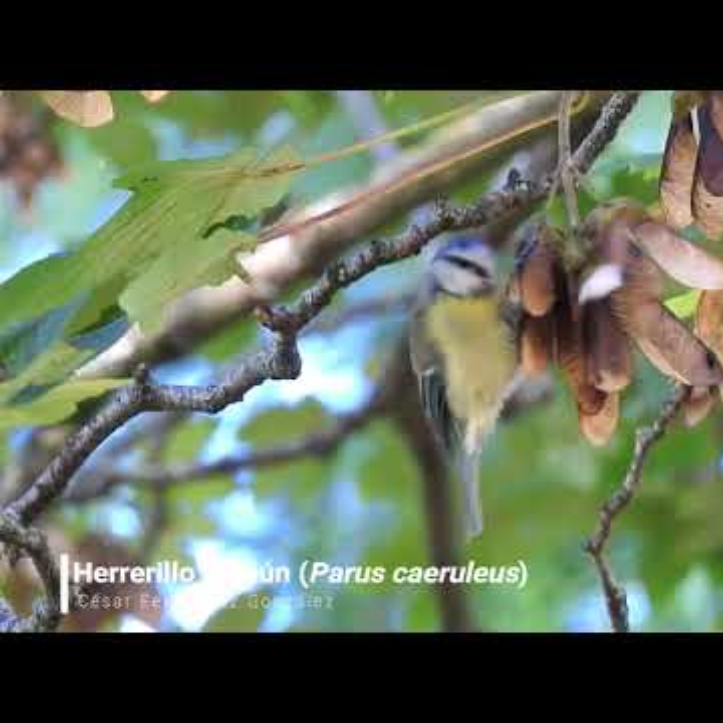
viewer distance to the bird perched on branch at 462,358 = 969 mm
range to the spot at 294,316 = 953 mm
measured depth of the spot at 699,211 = 924 mm
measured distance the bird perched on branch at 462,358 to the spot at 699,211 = 105 mm
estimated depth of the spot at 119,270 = 965 mm
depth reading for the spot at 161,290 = 901 mm
